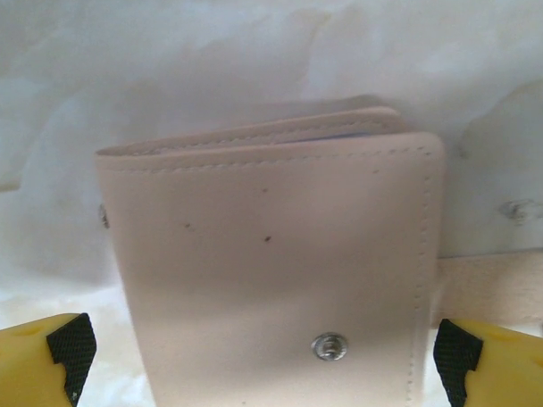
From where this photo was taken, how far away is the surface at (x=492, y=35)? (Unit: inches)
about 3.0 inches
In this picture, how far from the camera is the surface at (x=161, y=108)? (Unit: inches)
about 3.4 inches
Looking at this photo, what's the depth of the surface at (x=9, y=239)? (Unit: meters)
about 0.104 meters
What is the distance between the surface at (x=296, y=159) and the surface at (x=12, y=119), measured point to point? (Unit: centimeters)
about 7.8 centimeters
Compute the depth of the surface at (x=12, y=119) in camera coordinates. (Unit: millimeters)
about 91 millimeters
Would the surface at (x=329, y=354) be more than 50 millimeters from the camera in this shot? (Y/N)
Y
